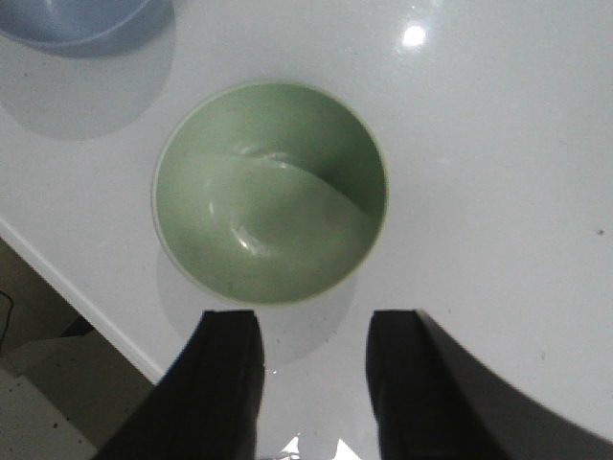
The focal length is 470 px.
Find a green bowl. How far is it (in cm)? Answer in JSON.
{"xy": [269, 187], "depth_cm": 32.6}
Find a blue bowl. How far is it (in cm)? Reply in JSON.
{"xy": [73, 28], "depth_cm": 34.2}
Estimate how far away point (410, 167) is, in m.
0.325
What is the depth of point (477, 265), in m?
0.313
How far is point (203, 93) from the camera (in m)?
0.338
